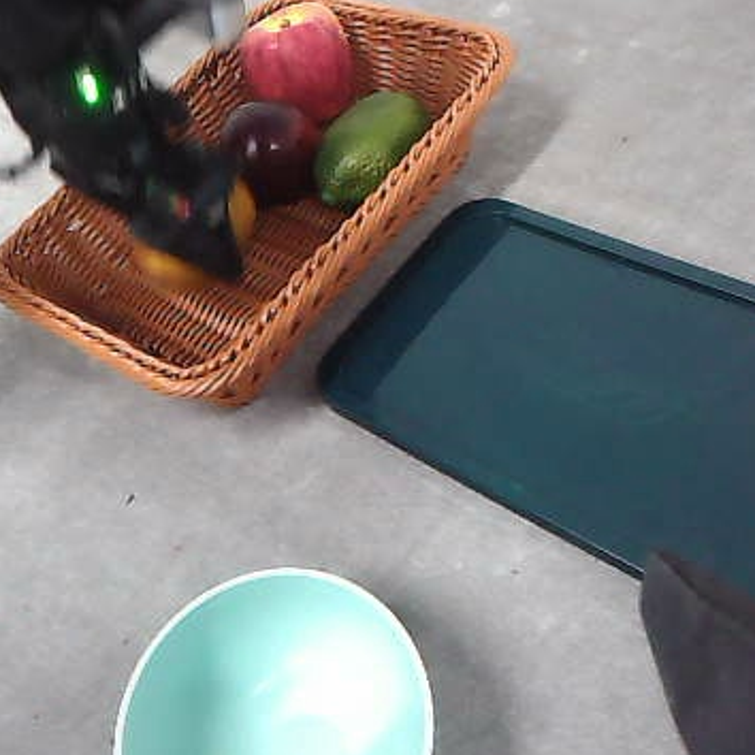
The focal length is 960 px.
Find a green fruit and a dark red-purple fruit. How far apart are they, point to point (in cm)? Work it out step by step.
Green fruit: at (365, 141), depth ≈ 52.8 cm
Dark red-purple fruit: at (271, 141), depth ≈ 54.4 cm
Offset in the image plane ≈ 5.2 cm
Depth offset = 54.4 − 52.8 = 1.6 cm
Distance = √(offset in the image plane² + depth offset²) = √(5.2² + 1.6²) = 5.4 cm
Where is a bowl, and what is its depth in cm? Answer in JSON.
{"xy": [271, 719], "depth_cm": 40.5}
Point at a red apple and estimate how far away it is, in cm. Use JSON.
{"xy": [306, 52], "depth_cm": 57.3}
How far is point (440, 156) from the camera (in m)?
0.52
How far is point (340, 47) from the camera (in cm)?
58.1
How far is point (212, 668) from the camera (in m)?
0.40
